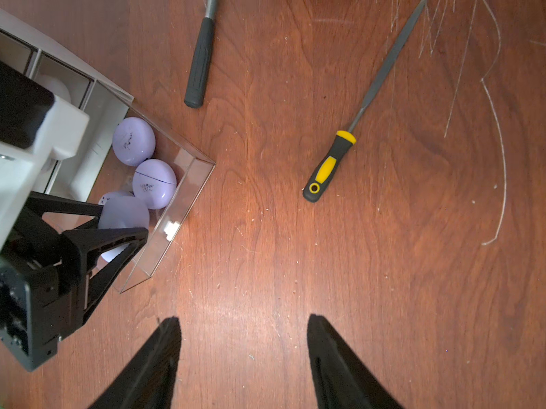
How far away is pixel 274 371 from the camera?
0.225 meters

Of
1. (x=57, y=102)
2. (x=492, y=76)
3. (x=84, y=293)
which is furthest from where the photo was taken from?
(x=492, y=76)

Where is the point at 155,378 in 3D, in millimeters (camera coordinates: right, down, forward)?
(-40, 55, 74)

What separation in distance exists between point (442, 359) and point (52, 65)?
39.1 centimetres

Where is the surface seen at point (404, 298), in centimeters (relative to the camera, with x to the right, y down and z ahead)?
(10.5, 7.1, 20.1)

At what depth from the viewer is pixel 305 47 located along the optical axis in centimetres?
21.1

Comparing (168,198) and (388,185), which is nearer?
(388,185)

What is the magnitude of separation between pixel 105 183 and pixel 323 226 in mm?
258

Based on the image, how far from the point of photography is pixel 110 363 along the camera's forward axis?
10.50 inches

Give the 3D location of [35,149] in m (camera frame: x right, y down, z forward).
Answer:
(-0.126, -0.027, 0.107)

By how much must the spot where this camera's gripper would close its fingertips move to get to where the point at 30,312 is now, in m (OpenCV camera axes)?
(-0.124, 0.007, 0.018)

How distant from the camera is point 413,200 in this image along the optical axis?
0.199m

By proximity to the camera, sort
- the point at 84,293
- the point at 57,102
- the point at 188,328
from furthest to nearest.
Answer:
1. the point at 188,328
2. the point at 84,293
3. the point at 57,102

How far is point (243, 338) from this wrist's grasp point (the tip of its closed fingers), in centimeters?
15.7

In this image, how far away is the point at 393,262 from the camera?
20.2 centimetres

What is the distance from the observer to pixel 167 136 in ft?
0.796

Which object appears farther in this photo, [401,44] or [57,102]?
[401,44]

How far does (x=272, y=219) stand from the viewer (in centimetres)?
22.1

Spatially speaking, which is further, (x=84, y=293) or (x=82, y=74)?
(x=82, y=74)

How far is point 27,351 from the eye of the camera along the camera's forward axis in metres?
0.125

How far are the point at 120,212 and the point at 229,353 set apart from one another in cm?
17.0

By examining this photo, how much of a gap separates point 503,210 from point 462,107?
7.6 cm

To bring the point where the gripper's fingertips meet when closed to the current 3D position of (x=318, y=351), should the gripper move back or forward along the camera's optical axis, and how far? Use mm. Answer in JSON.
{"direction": "back", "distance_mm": 18}

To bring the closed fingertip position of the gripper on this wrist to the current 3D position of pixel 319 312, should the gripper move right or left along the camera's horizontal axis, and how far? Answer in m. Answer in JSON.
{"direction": "right", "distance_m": 0.051}

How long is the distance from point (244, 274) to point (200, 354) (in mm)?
100

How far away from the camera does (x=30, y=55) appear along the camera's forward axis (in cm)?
15.8

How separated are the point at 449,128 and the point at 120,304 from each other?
0.367 metres
